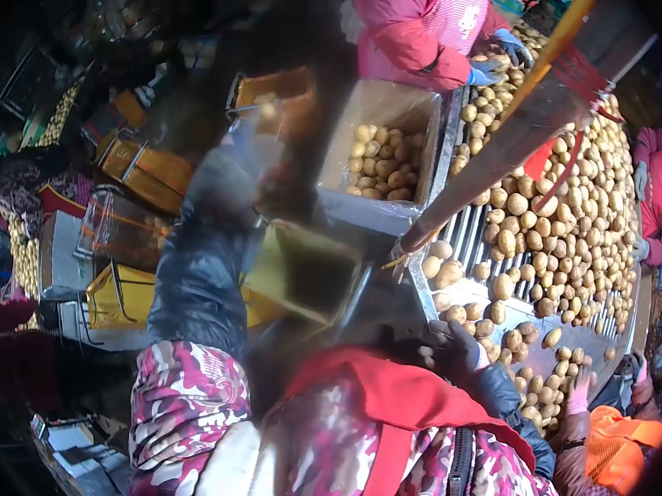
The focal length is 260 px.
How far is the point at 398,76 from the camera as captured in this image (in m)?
0.602

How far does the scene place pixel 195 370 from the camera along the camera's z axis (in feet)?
0.591

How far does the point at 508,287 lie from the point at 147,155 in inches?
53.42

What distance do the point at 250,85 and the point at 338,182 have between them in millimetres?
571

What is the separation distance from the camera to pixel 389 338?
1.222 meters

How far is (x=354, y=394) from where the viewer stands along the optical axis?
8.46 inches

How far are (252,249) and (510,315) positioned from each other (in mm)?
594

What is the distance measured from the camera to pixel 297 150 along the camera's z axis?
82.4 centimetres

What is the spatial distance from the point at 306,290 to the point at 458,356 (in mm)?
965

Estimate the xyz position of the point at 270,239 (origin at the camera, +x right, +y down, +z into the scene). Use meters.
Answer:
(-0.171, -0.024, 0.709)

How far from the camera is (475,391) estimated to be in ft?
1.031

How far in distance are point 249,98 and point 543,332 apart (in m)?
1.284

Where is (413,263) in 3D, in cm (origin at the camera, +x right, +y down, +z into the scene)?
(16.6, 3.2, 49.3)

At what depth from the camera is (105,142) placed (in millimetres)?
1223

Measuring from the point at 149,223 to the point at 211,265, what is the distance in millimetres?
1224

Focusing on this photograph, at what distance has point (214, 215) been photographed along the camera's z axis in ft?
1.005

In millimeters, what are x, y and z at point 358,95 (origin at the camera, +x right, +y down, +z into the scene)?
(80, -444, 644)

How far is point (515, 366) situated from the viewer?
0.480 m
